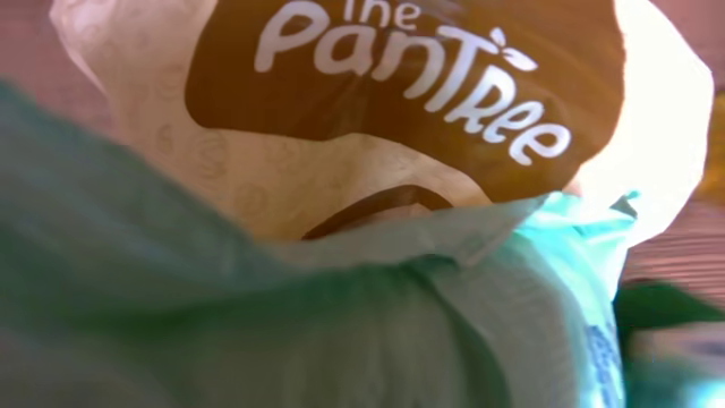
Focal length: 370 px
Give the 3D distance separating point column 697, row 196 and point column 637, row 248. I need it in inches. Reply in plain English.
The direct distance between point column 697, row 196 and point column 637, row 248 works out to 1.6 in.

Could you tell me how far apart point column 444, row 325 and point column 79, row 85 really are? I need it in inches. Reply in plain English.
The Euclidean distance from point column 444, row 325 to point column 79, row 85 measures 6.5 in.

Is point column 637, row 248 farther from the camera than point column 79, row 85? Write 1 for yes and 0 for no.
1

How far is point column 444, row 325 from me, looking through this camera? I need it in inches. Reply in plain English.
The distance between the lens and point column 444, row 325 is 5.3 in.

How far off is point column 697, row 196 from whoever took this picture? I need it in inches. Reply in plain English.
Point column 697, row 196 sits 7.6 in from the camera.

